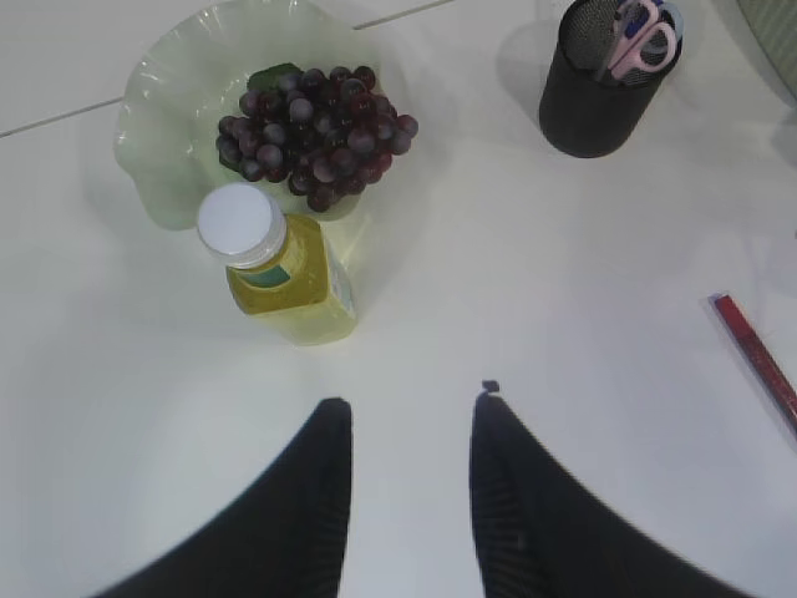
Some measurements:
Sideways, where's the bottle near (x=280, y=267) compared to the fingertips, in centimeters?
6.9 cm left
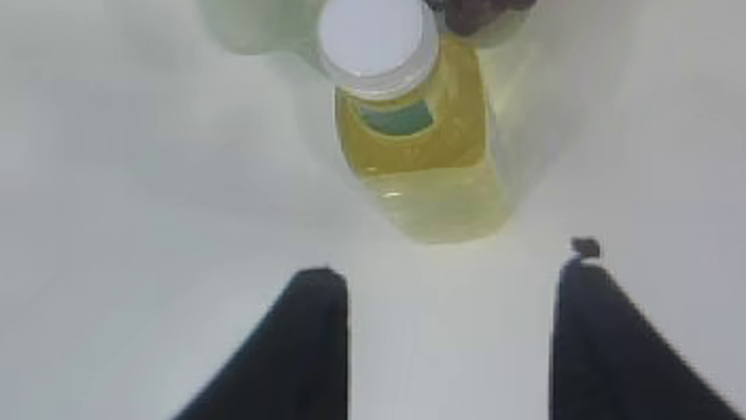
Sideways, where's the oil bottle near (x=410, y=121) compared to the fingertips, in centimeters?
1.2 cm left
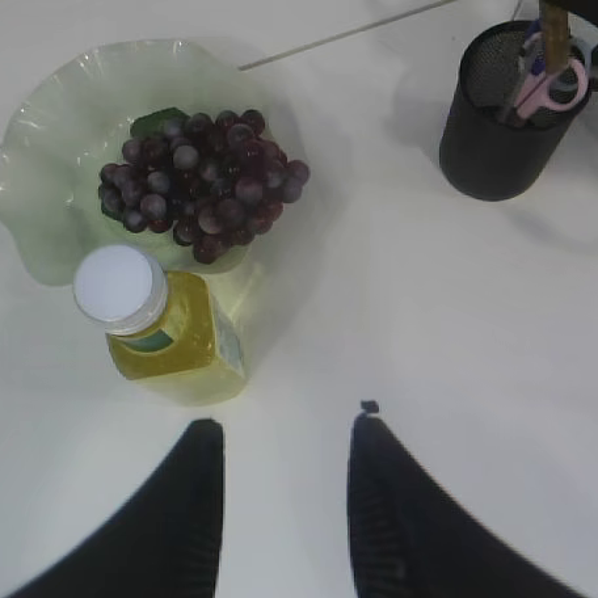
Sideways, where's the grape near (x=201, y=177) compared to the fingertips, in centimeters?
5.7 cm left
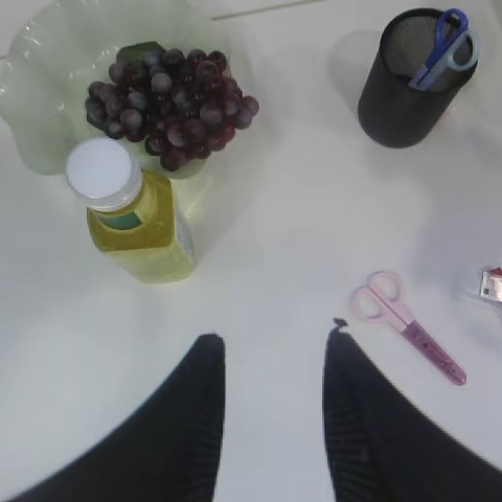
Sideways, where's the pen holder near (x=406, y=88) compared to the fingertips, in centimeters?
11.0 cm right
